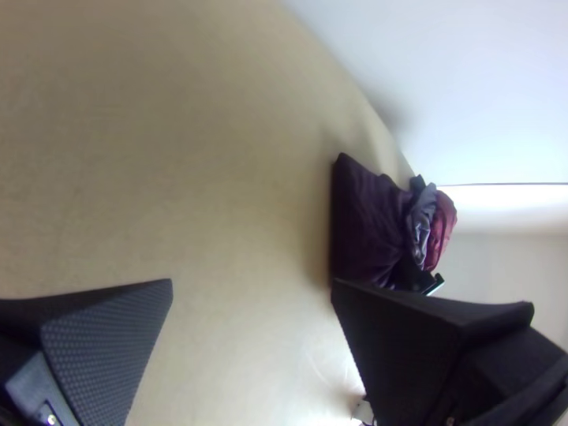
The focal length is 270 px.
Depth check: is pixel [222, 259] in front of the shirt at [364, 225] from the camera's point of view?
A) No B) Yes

B)

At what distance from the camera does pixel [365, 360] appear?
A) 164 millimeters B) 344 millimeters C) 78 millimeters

C)

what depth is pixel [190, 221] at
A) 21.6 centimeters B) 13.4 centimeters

A)

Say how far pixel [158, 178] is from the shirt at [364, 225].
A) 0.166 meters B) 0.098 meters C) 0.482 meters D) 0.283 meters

D)

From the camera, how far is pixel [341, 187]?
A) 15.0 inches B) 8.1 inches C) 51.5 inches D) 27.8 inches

A)

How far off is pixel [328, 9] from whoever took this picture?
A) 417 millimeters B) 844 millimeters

A)

